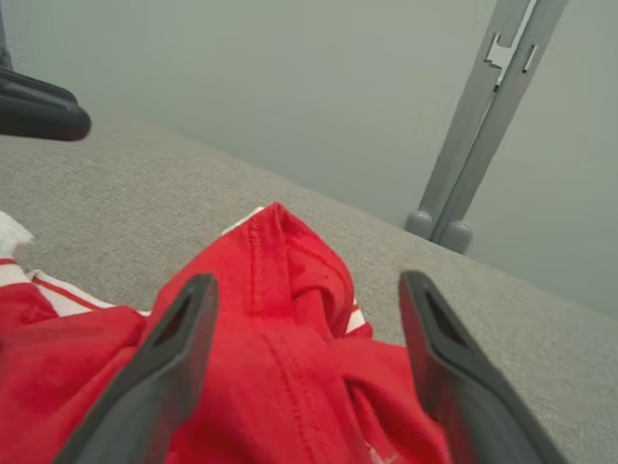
the surface at (114, 146) distance from lens:
16 in
lens-to-garment near (272, 418) distance:
5 in
camera proximity the surface at (177, 329) vs the surface at (57, 357):
the surface at (177, 329)
est. distance the surface at (353, 450) to the garment near (272, 418):
1 in
depth at the surface at (284, 320):
7 in
closer to viewer the surface at (76, 245) vs the surface at (353, 450):
the surface at (353, 450)
